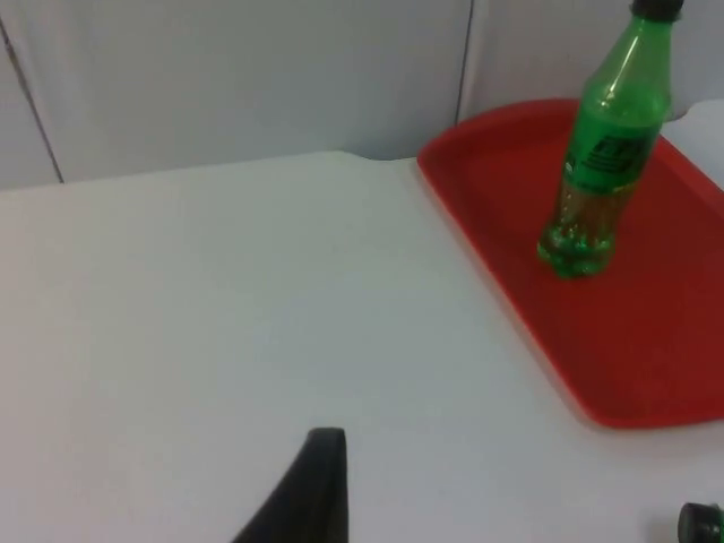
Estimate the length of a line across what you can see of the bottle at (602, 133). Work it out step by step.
Real span ≈ 5.4 cm
Endpoints: (575, 125), (651, 147)
Apparent span = √((651 - 575)² + (147 - 125)²) = 79 px
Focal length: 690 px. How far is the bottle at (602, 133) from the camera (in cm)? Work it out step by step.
Distance from the camera = focal length × real span / apparent span = 690 × 5.4 / 79 = 47.2 cm
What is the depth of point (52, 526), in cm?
43.6
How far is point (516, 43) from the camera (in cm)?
67.2
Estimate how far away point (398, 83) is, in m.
0.67
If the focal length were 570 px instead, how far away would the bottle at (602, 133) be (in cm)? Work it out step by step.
Distance from the camera = focal length × real span / apparent span = 570 × 5.4 / 79 = 39.0 cm
